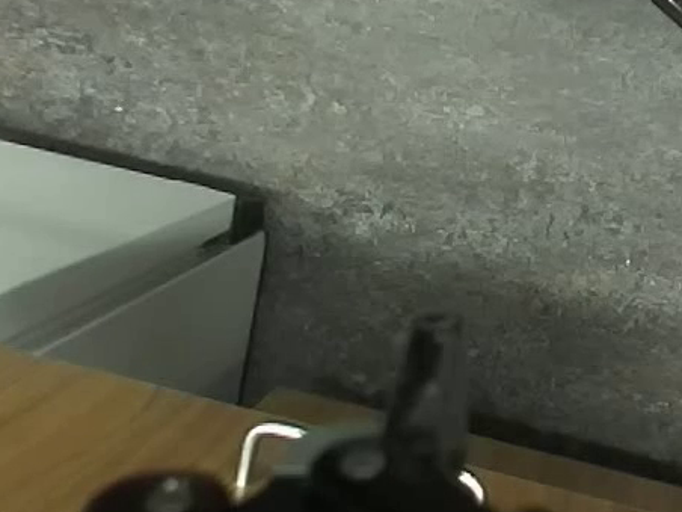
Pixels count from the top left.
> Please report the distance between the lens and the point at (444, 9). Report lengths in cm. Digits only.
120
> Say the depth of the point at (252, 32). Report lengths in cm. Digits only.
128
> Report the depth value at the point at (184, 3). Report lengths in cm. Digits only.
130
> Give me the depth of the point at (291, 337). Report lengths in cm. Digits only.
133
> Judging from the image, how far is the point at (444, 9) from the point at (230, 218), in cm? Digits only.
32
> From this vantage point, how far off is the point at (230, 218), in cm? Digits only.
119
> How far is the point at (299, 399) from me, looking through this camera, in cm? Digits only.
119
